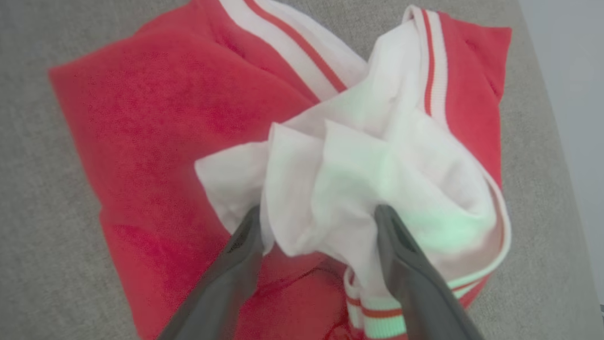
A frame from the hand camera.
| estimated depth of the spot at (531, 182) | 21.9 centimetres. |
| more distant: the spot at (548, 281) or the spot at (0, 226) | The spot at (548, 281). |
| dist the spot at (531, 182) to the spot at (548, 281) | 8.7 centimetres. |
| spatial distance the spot at (65, 268) to the spot at (0, 226) | 3.3 centimetres. |
| the spot at (120, 320) → the spot at (50, 155) length | 8.3 centimetres. |
| lens-to-spot at (65, 268) distance | 13.0 centimetres. |
